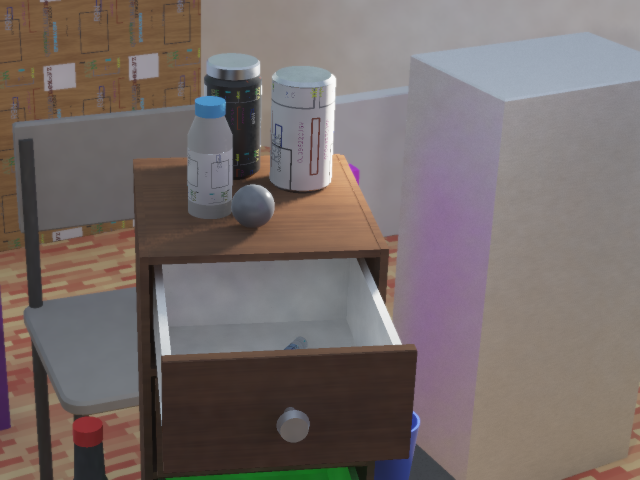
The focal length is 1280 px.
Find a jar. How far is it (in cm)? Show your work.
Location: (240, 106)
Edge pixels: (233, 53), (233, 179)
Apparent span = 179 − 53 = 126 px
Real span ≈ 13.4 cm
Distance from the camera = focal length × real span ÷ apparent span = 1280 × 13.4 ÷ 126 = 136.1 cm
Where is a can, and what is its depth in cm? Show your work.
Location: (302, 128)
Edge pixels: (298, 192), (304, 66)
Apparent span = √((304 − 298)² + (192 − 66)²) = 126 px
Real span ≈ 13.2 cm
Distance from the camera = focal length × real span ÷ apparent span = 1280 × 13.2 ÷ 126 = 134.1 cm
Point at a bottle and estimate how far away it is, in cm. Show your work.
Location: (210, 160)
Edge pixels: (210, 96), (210, 218)
Apparent span = 218 − 96 = 122 px
Real span ≈ 12.2 cm
Distance from the camera = focal length × real span ÷ apparent span = 1280 × 12.2 ÷ 122 = 128.0 cm
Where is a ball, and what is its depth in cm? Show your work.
Location: (252, 206)
Edge pixels: (237, 191), (267, 220)
Apparent span = √((267 − 237)² + (220 − 191)²) = 42 px
Real span ≈ 4.1 cm
Distance from the camera = focal length × real span ÷ apparent span = 1280 × 4.1 ÷ 42 = 125.0 cm
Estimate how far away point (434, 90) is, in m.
2.58
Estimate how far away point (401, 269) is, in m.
2.82
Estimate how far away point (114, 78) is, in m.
3.85
